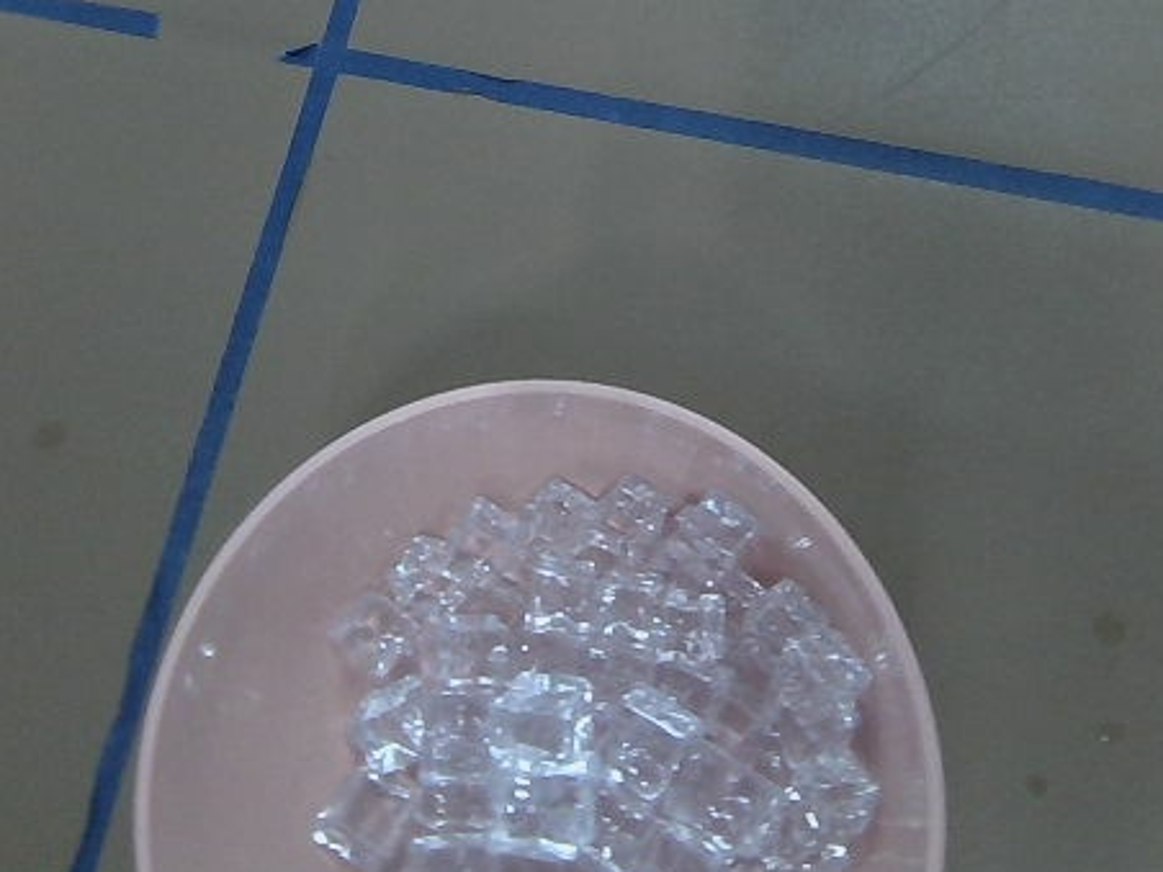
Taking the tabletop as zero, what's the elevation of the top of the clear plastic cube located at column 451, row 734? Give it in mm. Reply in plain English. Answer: Its top is 53 millimetres up.
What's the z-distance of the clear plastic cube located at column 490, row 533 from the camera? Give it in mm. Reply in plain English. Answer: Roughly 371 millimetres from the viewpoint.
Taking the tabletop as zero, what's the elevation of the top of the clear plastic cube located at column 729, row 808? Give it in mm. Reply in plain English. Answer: It reaches 44 millimetres.
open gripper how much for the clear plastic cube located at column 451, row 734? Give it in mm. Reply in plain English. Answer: Best guess: 21 millimetres.
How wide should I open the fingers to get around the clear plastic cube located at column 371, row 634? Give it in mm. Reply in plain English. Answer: Around 26 millimetres across.
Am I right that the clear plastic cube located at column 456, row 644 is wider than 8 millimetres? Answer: Yes.
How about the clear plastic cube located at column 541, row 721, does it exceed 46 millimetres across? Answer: No.
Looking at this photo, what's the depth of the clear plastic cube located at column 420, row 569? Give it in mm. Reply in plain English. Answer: About 368 millimetres from the camera.
